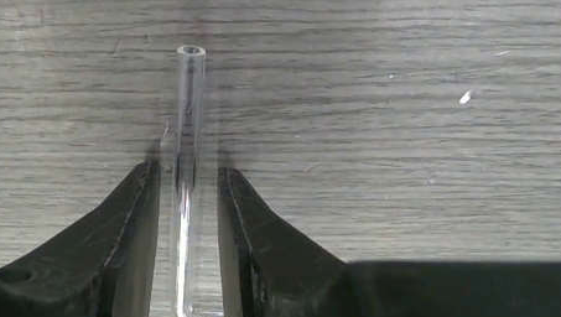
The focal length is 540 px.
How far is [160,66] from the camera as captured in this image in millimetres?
132

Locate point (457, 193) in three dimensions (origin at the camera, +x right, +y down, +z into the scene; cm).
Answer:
(4.8, 0.9, 16.0)

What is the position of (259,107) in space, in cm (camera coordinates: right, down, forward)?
(-0.6, -1.3, 14.0)

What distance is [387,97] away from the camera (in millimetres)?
142

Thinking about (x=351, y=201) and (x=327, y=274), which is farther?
(x=351, y=201)

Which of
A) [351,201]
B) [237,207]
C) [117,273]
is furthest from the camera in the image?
[351,201]

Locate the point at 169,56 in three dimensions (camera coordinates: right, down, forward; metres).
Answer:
(-0.028, -0.026, 0.131)

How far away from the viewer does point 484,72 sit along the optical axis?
14.1cm

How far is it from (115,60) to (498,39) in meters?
0.094

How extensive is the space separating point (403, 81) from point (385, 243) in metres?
0.052

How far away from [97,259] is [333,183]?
8.6cm

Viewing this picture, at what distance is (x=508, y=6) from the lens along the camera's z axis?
132 millimetres

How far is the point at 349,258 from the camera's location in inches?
6.66

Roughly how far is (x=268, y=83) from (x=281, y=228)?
4.9 centimetres

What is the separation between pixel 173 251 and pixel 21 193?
0.049 meters

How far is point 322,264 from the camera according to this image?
8.4 centimetres

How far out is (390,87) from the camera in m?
0.140

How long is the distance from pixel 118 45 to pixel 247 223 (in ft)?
0.194

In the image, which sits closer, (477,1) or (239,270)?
(239,270)

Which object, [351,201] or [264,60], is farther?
[351,201]

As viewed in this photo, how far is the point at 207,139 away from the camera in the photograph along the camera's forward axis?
14.4cm

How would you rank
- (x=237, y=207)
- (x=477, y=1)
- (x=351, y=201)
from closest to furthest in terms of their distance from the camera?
(x=237, y=207) < (x=477, y=1) < (x=351, y=201)

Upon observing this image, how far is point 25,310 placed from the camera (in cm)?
4.1
